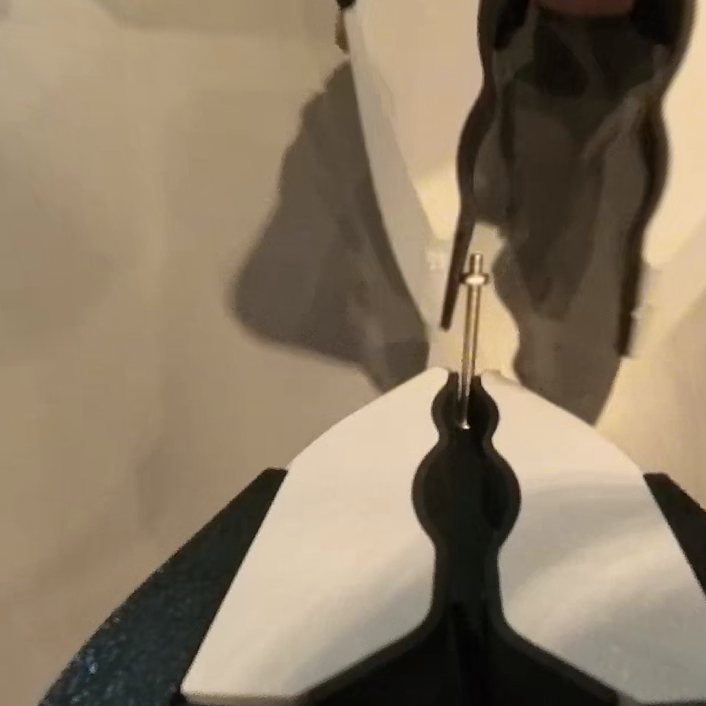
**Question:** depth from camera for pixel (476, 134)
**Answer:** 11.0 cm

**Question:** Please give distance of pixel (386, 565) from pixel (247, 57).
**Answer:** 16.2 cm

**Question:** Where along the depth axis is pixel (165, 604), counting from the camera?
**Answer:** 7.6 cm

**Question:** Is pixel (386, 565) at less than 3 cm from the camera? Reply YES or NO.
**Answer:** NO

